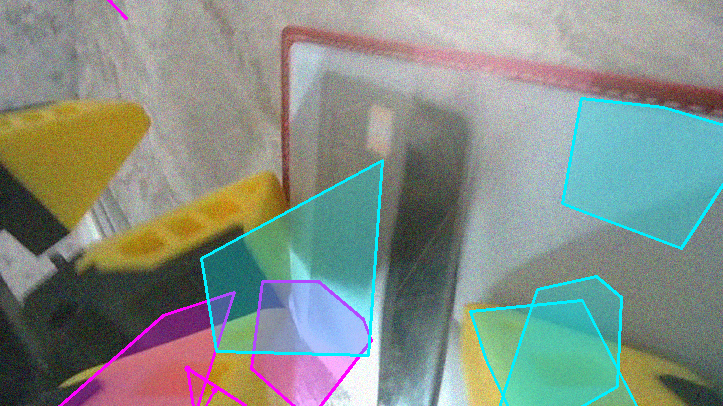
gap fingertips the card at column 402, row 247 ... 0.025 m
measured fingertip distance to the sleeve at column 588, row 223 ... 0.045 m
